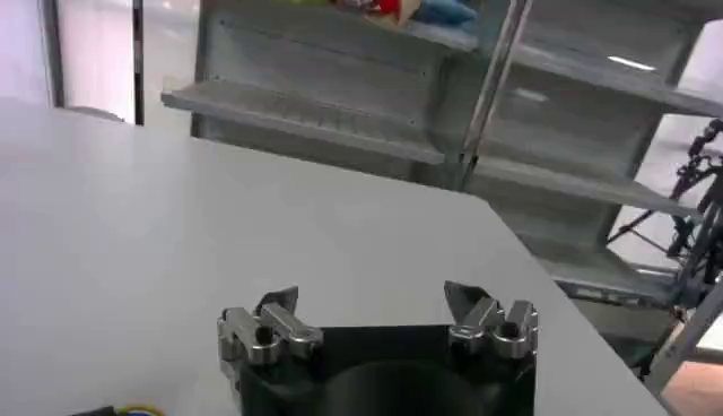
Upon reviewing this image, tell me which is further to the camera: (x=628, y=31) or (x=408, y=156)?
(x=628, y=31)

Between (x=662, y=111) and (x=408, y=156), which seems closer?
(x=408, y=156)

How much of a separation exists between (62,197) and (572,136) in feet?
5.676

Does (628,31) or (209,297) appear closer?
(209,297)

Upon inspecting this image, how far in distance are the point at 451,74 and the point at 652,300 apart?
120.5 cm

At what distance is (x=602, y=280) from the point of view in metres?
1.502

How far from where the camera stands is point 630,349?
5.161ft

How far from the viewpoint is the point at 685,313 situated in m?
1.508

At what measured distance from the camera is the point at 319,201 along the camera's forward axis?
1.726ft

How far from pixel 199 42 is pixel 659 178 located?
6.814 ft

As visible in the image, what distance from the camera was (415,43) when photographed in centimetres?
142.3

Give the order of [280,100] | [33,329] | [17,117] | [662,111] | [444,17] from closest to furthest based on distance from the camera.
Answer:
1. [33,329]
2. [17,117]
3. [444,17]
4. [280,100]
5. [662,111]

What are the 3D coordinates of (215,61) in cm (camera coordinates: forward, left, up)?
(142.1, 57.6, 58.6)

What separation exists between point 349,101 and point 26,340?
4.548 ft

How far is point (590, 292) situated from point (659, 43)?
3.379 ft

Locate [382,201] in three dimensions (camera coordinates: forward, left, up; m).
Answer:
(0.583, -0.026, 0.021)

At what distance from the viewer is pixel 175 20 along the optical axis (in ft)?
4.504

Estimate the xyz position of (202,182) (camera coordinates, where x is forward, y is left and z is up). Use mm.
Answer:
(491, 215, 43)

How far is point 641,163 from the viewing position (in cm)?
165.5

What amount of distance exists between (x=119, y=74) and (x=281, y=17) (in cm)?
83.5

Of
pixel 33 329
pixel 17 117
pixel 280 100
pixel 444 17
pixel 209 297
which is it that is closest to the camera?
pixel 33 329

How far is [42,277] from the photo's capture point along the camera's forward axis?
28.0cm

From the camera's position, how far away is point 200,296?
0.987 feet
